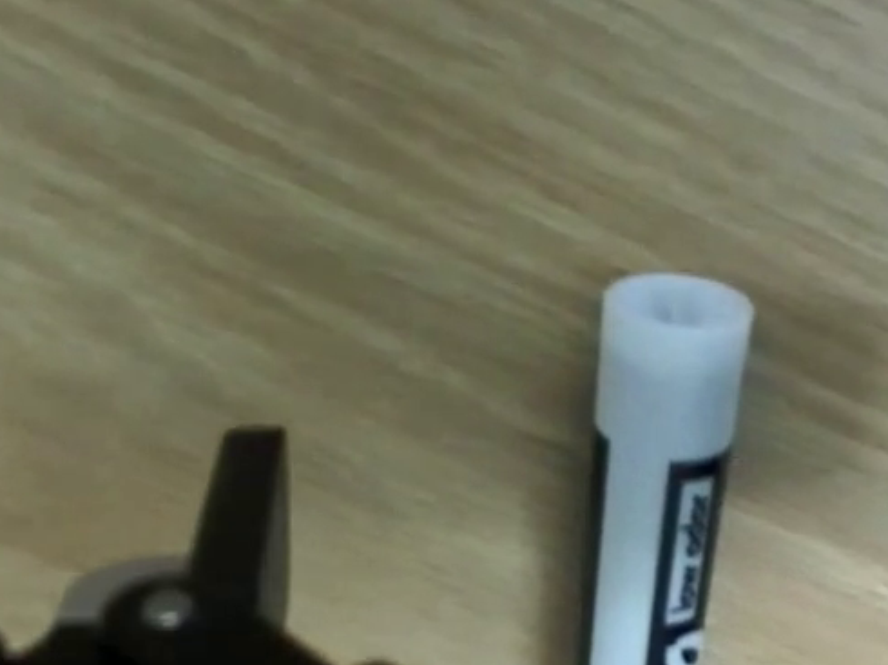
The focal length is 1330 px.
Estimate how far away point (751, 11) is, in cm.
15.9
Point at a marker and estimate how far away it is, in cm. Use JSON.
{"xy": [675, 319], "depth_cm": 16.1}
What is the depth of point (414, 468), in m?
0.184
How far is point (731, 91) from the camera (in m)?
0.163
